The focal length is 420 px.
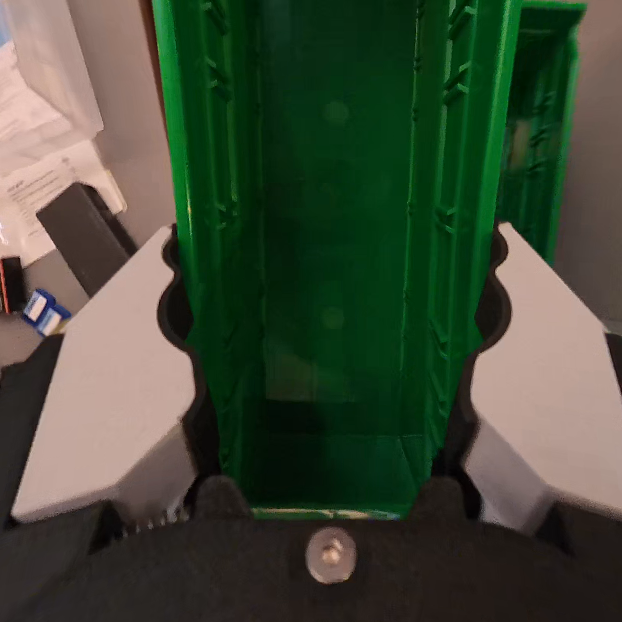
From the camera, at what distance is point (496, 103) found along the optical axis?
105 millimetres

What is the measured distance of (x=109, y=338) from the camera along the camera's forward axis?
0.290 feet

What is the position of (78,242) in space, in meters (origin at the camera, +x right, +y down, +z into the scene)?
(-0.218, -0.070, 0.409)

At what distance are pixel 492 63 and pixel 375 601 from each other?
123mm

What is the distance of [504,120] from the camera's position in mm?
107

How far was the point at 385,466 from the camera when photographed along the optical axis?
8.41 inches

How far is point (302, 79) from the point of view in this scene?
18.2 centimetres

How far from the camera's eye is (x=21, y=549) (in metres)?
0.060

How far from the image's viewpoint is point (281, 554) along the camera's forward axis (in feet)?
0.175

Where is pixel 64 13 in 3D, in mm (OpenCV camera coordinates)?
(-242, -298, 397)

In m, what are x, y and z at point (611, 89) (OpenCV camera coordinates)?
(0.254, -0.188, 0.319)

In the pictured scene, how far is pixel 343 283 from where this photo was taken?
0.209m

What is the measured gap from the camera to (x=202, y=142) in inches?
5.00

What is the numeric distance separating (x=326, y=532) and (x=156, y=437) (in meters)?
0.031
